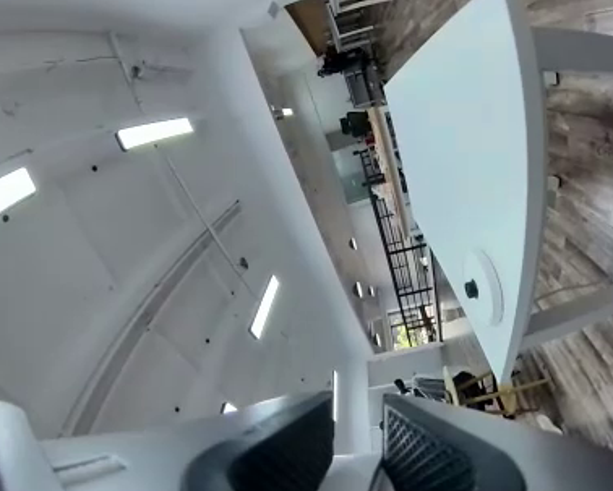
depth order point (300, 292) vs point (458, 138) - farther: point (300, 292)
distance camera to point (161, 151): 319.6 cm
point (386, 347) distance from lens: 612.7 cm
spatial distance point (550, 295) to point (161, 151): 435.9 cm
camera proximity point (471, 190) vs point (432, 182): point (471, 190)
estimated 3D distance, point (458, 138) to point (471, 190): 8.5 cm
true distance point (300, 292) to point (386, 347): 292.0 cm
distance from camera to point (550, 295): 96.4 cm
